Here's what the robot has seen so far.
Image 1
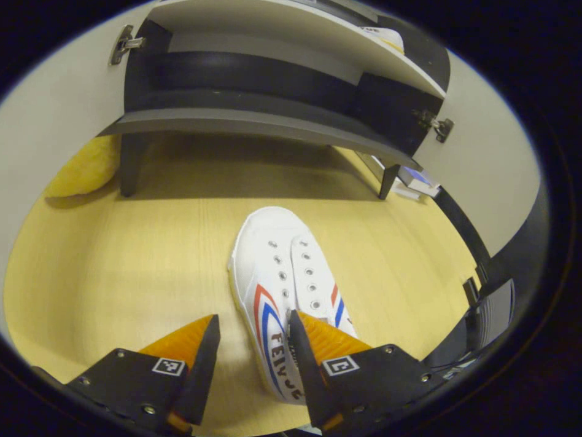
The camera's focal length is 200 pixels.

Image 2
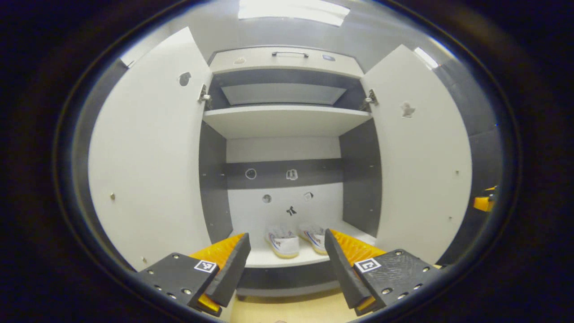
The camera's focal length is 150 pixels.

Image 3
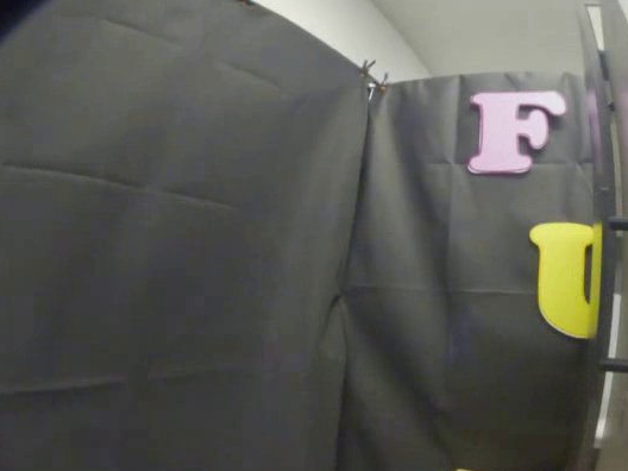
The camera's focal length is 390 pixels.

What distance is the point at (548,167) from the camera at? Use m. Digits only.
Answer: 0.872
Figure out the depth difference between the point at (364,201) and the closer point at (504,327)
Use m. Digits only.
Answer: 0.348
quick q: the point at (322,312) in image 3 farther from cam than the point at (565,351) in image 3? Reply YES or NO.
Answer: YES.
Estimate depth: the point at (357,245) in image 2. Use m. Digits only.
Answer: 0.093
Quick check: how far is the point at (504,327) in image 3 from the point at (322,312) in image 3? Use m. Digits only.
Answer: 0.497
